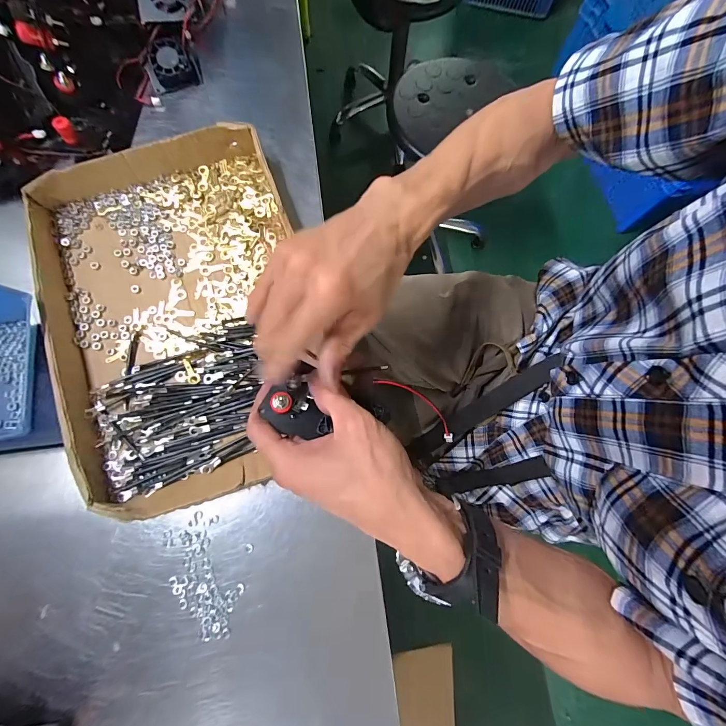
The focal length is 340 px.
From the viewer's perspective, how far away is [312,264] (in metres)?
0.207

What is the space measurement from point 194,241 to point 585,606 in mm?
451

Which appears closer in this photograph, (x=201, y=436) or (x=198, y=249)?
(x=201, y=436)

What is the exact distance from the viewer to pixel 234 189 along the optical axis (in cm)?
35.8

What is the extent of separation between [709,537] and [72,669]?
428 millimetres

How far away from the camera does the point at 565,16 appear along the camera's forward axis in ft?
4.951

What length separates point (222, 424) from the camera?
0.300 meters

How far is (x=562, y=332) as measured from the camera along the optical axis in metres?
0.417

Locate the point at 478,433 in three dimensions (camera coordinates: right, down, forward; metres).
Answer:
(0.143, 0.088, 0.427)

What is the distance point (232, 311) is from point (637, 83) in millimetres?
352

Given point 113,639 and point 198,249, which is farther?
point 198,249

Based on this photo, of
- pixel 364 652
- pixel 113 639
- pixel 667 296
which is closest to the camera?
pixel 667 296

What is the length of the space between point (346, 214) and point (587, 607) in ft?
1.071

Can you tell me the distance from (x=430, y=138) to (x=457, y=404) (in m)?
0.612

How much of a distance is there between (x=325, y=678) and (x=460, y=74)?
110.8cm

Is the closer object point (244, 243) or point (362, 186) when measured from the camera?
point (244, 243)

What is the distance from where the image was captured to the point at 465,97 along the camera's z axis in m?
0.781

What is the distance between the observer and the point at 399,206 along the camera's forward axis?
9.47 inches

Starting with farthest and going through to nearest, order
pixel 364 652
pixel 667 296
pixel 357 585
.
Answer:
pixel 357 585
pixel 364 652
pixel 667 296

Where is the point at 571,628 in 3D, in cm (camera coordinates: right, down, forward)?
(14.3, 18.3, 23.7)

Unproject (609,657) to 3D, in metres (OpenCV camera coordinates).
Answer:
(0.170, 0.204, 0.238)

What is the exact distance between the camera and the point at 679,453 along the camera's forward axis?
0.684ft

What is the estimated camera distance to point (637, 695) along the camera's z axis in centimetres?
23.9
